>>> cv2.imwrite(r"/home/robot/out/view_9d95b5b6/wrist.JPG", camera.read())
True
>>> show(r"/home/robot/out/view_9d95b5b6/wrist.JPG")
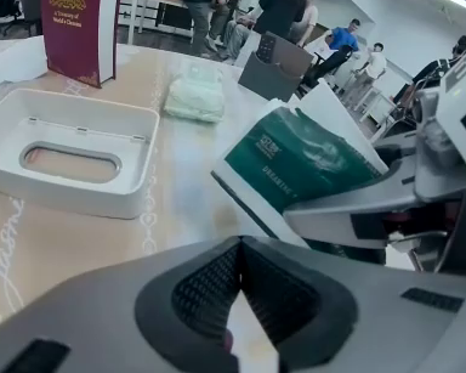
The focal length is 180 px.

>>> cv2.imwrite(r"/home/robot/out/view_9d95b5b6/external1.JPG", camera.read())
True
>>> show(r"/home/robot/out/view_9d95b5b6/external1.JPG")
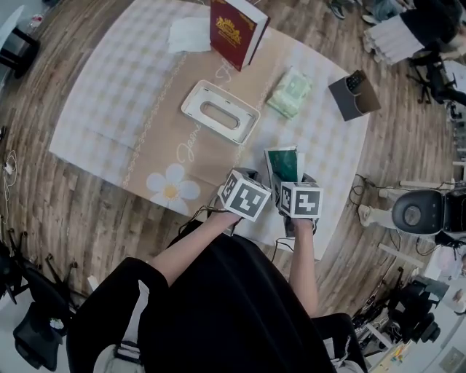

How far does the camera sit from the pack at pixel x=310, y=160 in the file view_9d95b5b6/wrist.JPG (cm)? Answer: 12.4cm
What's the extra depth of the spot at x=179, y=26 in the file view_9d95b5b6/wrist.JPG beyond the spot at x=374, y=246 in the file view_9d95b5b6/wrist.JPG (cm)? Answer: 227.3cm
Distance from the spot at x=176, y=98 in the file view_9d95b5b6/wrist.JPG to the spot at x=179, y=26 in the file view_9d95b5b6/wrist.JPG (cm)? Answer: 341.0cm
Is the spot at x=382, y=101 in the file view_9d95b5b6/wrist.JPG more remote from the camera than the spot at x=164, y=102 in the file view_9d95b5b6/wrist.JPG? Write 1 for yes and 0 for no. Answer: 1
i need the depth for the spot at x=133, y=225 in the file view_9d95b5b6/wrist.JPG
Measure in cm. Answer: 18.8cm
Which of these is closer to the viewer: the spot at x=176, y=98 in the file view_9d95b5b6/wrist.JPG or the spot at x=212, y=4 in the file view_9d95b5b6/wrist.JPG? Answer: the spot at x=176, y=98 in the file view_9d95b5b6/wrist.JPG
